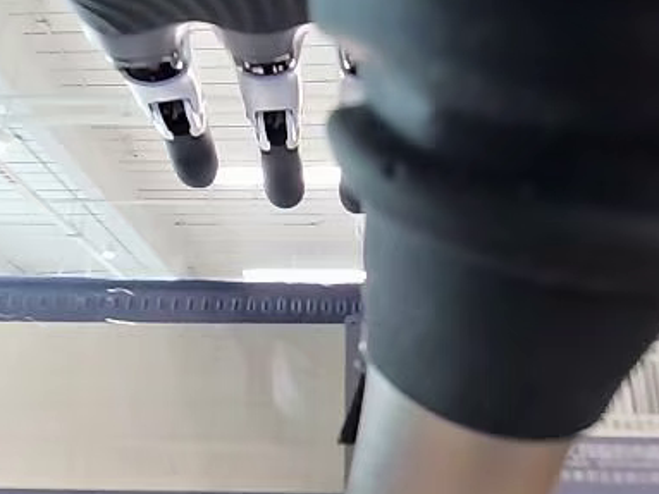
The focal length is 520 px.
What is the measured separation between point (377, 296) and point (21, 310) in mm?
114

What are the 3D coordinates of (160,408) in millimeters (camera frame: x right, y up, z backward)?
(-40, -39, -122)

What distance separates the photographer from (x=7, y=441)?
0.12 meters

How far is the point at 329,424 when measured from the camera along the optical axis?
0.11 m

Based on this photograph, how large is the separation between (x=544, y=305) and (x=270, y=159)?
0.419 feet

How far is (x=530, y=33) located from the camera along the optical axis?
4.5 centimetres

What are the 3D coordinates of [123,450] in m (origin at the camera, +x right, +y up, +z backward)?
(-0.049, -0.049, -0.121)

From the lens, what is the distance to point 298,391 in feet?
0.38

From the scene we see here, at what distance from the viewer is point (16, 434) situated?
124 millimetres

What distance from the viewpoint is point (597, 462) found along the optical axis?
0.10 meters

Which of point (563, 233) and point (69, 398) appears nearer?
point (563, 233)

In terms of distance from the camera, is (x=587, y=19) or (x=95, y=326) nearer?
(x=587, y=19)

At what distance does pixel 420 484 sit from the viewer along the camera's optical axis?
0.05 meters

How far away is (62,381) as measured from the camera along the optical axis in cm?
12.7

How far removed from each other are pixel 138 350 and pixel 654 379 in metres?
0.12

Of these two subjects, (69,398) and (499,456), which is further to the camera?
(69,398)

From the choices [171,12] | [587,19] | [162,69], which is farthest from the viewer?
[162,69]

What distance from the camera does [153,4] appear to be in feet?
0.28

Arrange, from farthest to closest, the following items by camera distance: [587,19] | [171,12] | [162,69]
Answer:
[162,69], [171,12], [587,19]

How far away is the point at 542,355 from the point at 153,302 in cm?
10.1

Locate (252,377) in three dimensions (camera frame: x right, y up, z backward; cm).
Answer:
(-1.8, -3.1, -12.0)

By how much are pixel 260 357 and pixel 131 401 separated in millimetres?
34

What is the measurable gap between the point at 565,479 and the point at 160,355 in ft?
0.31
